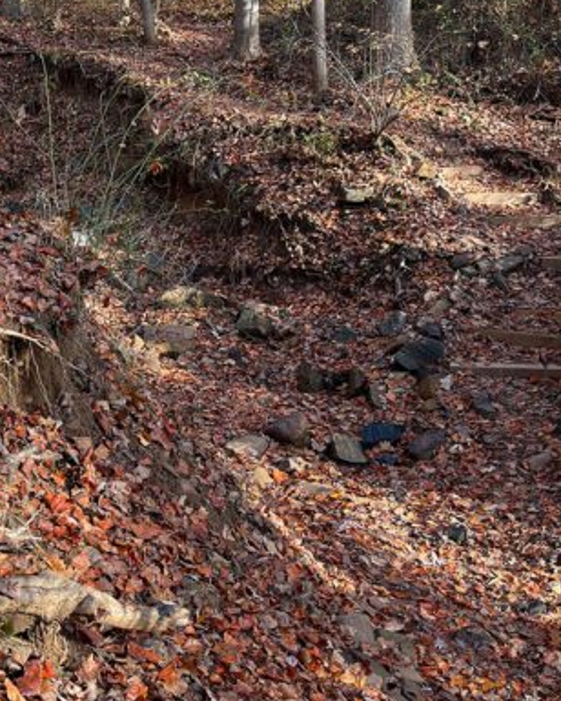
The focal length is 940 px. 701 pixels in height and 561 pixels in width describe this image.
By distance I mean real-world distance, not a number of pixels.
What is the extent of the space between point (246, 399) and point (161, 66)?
840 cm

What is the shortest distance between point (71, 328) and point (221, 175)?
6658mm

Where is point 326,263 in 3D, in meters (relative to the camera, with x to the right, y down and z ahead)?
(0.52, -0.98, 10.47)

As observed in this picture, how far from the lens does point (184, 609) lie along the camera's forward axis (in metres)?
3.88

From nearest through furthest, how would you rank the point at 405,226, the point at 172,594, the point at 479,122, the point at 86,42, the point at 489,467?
the point at 172,594, the point at 489,467, the point at 405,226, the point at 479,122, the point at 86,42

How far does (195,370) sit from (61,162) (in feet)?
19.7

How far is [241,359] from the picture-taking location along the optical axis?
30.0ft

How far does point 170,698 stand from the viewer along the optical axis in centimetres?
322

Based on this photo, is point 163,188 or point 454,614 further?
point 163,188

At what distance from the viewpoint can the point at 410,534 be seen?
6.38m

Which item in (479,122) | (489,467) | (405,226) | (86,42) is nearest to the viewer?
(489,467)

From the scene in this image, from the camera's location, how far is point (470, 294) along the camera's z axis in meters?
9.48

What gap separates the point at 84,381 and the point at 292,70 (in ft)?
31.2

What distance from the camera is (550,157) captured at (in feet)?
37.4

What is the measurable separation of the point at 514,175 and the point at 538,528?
598 centimetres

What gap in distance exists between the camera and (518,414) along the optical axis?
7837 mm

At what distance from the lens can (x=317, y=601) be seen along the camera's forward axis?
5.02 meters

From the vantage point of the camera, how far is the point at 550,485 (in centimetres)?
696

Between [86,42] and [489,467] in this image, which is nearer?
[489,467]

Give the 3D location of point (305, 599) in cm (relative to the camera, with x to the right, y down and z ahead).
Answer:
(13, 130, 494)

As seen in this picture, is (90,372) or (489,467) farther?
(489,467)

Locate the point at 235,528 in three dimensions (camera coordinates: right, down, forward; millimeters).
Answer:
(-246, 987, 5231)

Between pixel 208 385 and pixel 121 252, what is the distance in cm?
271
